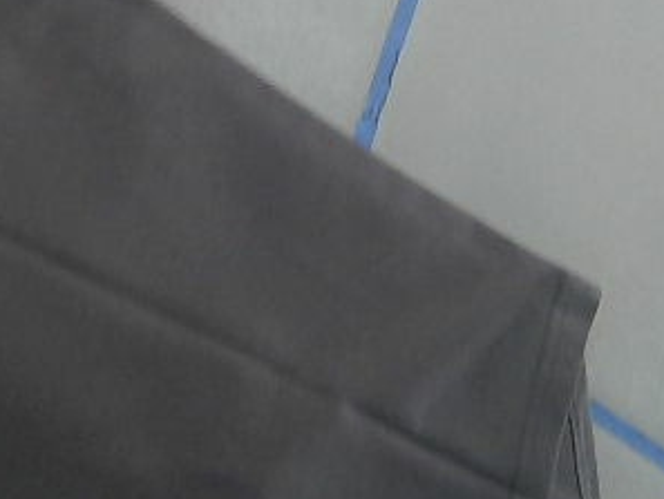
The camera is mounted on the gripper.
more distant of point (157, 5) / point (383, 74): Point (383, 74)
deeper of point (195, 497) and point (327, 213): Point (327, 213)
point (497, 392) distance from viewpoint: 18.9 inches
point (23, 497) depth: 13.3 inches
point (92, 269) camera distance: 14.4 inches
